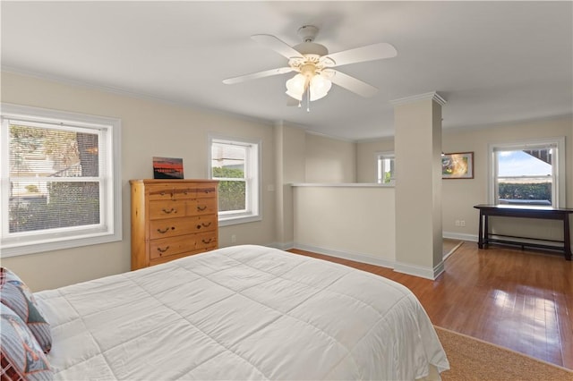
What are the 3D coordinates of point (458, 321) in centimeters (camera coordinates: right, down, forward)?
(158, 120, 249)

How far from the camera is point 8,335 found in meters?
0.78

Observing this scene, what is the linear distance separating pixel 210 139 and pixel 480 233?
16.5 feet

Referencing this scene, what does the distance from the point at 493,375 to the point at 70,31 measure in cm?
378

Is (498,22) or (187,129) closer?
(498,22)

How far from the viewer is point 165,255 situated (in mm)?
3127

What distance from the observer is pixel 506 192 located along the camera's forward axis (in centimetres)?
540

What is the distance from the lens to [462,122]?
5250 millimetres

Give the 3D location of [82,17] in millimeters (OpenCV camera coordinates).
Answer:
(-1357, -1154, 1813)

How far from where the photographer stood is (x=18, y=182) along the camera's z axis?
268 cm

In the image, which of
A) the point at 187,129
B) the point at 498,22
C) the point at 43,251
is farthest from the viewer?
the point at 187,129

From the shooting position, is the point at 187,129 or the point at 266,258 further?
the point at 187,129

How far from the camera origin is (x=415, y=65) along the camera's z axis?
2.60 m

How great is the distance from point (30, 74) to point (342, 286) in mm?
3448

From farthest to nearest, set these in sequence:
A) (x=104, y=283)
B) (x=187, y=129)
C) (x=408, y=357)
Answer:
(x=187, y=129), (x=104, y=283), (x=408, y=357)

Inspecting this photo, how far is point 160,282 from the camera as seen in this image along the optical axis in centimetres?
161

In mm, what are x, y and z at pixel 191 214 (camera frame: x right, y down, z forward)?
(-1182, 294, 3373)

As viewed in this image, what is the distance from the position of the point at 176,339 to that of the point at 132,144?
9.70 feet

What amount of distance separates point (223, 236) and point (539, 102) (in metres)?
5.01

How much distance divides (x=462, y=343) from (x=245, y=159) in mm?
3823

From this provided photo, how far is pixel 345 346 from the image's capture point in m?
1.03

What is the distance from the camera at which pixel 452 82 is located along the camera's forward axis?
307 cm
